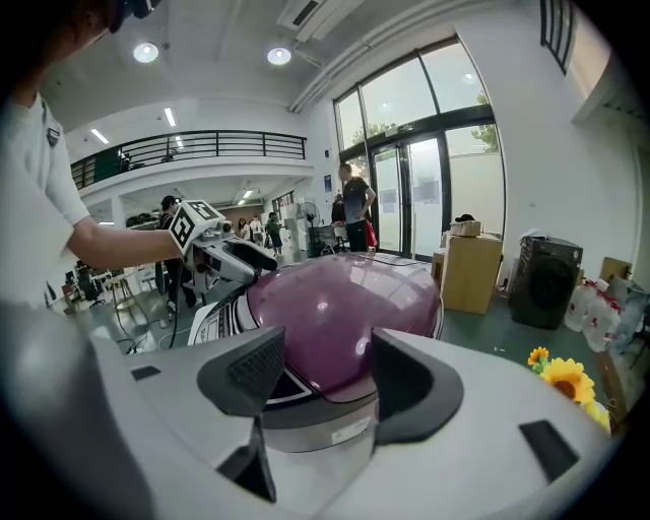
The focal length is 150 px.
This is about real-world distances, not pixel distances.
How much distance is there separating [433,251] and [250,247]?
3.24 m

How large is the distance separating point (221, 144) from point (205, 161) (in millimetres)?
721

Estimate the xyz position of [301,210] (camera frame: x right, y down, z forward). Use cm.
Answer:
(-82.1, -148.2, 484.4)

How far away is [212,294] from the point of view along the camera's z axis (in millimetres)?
2301

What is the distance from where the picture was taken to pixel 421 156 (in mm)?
2292

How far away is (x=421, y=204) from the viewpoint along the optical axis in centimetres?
258.7

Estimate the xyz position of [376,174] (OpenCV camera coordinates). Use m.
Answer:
(1.129, -1.862, 3.154)

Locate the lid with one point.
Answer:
(345, 306)

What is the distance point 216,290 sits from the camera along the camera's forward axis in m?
2.41

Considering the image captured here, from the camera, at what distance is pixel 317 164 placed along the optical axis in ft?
13.95

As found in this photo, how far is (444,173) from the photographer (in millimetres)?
2072

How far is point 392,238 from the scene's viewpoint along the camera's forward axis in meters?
3.27

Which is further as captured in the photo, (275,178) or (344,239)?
(275,178)

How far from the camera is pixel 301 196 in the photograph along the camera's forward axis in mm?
5433

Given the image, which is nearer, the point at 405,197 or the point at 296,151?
the point at 405,197

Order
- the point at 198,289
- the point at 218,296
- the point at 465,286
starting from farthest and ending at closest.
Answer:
1. the point at 218,296
2. the point at 465,286
3. the point at 198,289

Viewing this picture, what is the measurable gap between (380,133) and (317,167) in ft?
7.08

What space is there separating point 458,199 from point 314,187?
12.793 feet
